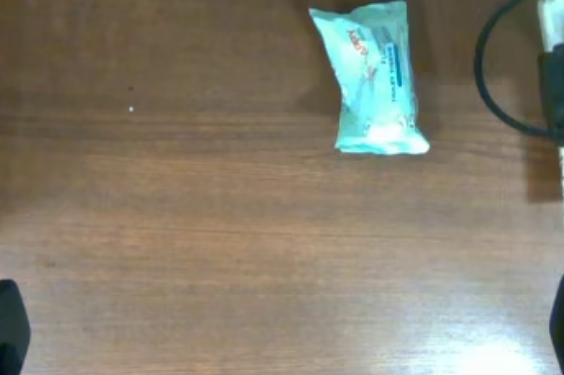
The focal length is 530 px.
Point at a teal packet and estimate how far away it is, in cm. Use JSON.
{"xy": [366, 33], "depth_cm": 40.0}
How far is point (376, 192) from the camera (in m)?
0.438
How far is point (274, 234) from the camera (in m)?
0.425
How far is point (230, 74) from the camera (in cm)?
42.6
